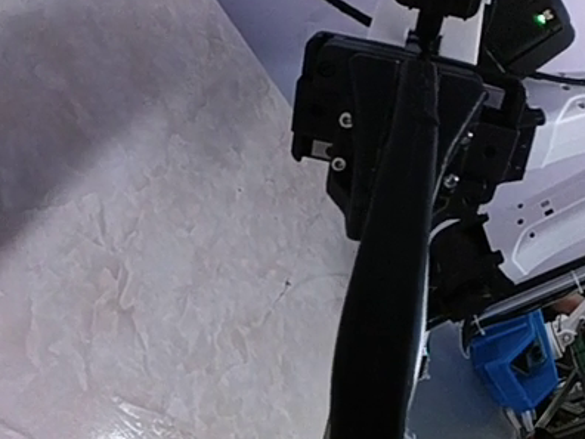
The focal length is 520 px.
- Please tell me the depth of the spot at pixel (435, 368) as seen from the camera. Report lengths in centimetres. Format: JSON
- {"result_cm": 63.5}
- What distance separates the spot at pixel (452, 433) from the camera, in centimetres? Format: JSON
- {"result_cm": 59.2}
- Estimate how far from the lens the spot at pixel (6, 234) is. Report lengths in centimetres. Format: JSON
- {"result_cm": 22.8}
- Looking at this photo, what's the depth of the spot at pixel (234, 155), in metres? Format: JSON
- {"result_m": 0.448}
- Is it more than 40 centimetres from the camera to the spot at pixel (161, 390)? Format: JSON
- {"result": false}
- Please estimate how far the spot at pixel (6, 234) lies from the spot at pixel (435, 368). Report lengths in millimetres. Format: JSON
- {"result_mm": 550}
